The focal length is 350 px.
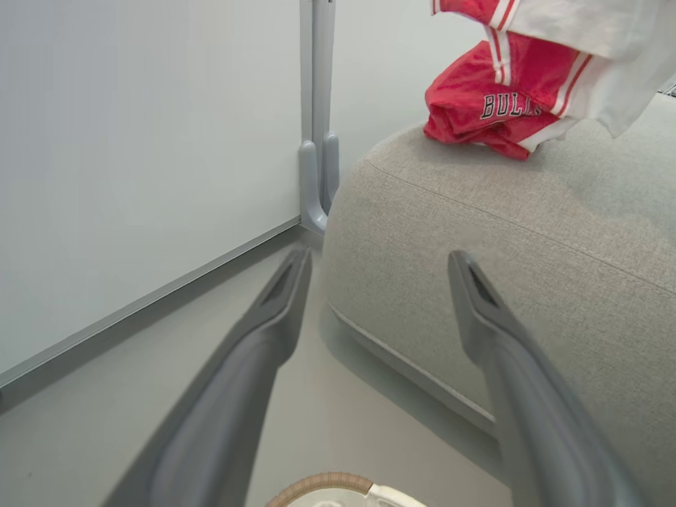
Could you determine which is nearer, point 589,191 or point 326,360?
point 589,191

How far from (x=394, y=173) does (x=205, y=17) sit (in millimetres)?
317

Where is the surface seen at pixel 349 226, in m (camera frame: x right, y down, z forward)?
(0.016, -0.033, 0.402)

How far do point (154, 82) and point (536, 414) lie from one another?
50.1 cm

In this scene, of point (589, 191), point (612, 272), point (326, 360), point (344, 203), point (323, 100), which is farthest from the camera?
point (323, 100)

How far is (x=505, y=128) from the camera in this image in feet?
1.044

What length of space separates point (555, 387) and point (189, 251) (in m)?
0.580

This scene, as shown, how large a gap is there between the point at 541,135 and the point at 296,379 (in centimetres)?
45.0

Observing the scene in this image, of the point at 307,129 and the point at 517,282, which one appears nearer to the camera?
the point at 517,282

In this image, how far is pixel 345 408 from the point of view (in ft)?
1.615

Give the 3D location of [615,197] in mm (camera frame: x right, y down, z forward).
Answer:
(261, -52, 292)

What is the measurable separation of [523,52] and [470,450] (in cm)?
47.7

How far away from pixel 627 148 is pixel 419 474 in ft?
1.561

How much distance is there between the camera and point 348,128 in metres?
0.747

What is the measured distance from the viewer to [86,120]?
386 mm

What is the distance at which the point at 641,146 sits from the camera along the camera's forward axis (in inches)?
14.80

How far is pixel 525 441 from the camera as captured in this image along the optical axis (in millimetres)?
58

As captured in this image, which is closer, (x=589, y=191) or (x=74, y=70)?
(x=589, y=191)

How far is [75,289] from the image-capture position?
45.9 centimetres

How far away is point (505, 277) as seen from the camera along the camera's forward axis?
0.972 ft

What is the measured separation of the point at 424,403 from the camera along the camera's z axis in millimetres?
498

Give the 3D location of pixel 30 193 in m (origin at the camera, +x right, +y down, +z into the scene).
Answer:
(-0.323, -0.064, 0.377)

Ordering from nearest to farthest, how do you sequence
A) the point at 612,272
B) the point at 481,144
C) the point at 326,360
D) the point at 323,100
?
the point at 612,272 → the point at 481,144 → the point at 326,360 → the point at 323,100
